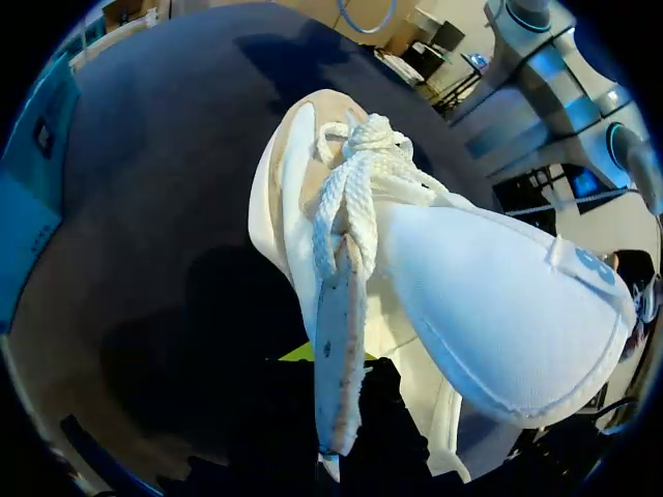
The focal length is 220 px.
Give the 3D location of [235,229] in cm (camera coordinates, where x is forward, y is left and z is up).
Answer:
(17.5, 8.0, 2.1)

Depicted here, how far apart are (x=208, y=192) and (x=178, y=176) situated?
40 millimetres

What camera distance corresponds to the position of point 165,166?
16.1 centimetres

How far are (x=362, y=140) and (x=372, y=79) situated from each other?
13.89 inches

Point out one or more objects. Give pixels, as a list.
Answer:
- tongue [497,305]
- shoe [487,281]

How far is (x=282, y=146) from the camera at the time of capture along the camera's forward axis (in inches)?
4.42

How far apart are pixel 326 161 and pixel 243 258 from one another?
109 mm

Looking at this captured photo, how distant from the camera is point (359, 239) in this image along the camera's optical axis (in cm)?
7.8

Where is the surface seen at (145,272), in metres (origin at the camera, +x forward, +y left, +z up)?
(0.138, 0.157, -0.016)

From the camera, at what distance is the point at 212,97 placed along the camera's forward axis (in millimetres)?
194

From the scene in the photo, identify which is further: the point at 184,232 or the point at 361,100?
the point at 361,100

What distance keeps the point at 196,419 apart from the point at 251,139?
0.28 metres

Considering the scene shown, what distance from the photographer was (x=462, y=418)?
0.689 feet

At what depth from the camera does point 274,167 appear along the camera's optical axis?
11.5cm

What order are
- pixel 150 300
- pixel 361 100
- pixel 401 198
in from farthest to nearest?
1. pixel 361 100
2. pixel 150 300
3. pixel 401 198

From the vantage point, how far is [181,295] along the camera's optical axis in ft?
0.48

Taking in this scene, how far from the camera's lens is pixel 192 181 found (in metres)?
0.17

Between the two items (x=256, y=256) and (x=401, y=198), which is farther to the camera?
(x=256, y=256)
